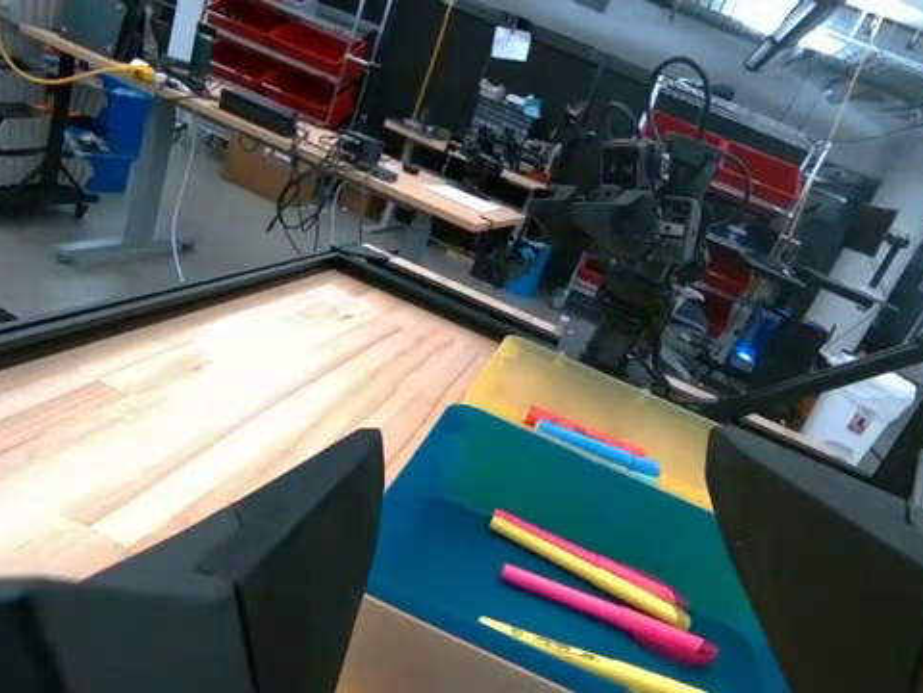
The gap from the gripper tips to the marker located at column 564, row 559 is around 0.320 meters.
